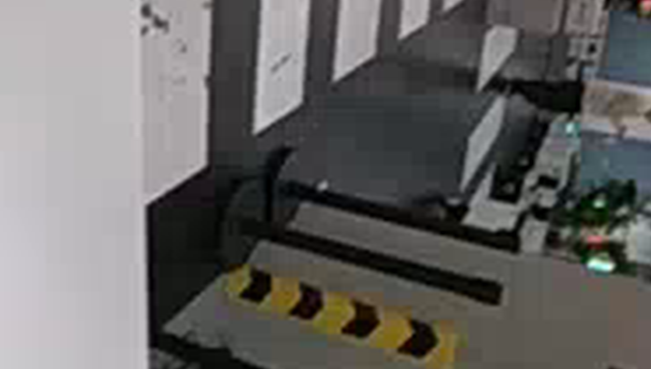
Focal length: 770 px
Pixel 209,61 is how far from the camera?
about 220 centimeters
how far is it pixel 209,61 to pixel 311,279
about 92 centimeters
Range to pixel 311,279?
about 274 centimeters
